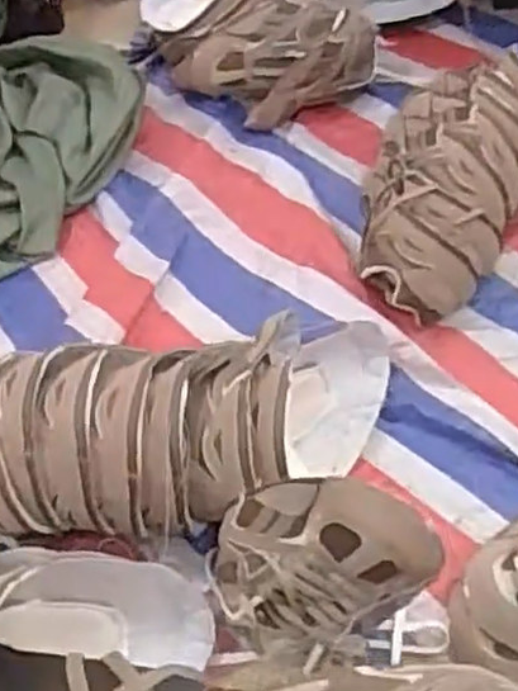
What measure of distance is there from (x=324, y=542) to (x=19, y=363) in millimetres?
338

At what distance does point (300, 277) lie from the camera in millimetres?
1069

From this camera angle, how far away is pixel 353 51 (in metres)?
1.206

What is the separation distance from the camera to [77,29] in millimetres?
1514

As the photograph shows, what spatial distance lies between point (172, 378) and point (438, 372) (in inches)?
12.60

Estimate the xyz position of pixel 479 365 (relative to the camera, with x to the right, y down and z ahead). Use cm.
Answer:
(24.5, 1.9, 98.1)

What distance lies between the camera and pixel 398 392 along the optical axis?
3.128 feet

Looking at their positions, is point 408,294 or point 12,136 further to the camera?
point 12,136

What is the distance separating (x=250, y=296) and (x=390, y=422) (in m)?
0.244

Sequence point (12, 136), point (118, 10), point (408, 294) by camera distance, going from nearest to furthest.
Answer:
1. point (408, 294)
2. point (12, 136)
3. point (118, 10)

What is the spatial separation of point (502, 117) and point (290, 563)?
2.121 feet

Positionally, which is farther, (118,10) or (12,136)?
(118,10)

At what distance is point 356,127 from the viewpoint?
4.166ft

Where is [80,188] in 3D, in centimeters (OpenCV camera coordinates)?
(-25.7, -22.7, 118.1)

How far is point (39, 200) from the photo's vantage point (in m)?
1.170

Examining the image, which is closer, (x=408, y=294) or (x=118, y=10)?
(x=408, y=294)

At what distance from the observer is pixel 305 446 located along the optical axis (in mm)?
913

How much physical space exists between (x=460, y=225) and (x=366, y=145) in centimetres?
36.3

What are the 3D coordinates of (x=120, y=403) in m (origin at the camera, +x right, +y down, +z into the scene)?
(-0.127, 0.051, 0.775)

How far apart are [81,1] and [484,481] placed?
114.1 cm

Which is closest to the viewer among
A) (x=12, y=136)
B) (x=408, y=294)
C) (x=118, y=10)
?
(x=408, y=294)

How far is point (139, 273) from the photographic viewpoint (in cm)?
107.1

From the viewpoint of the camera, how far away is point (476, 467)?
91.5 centimetres
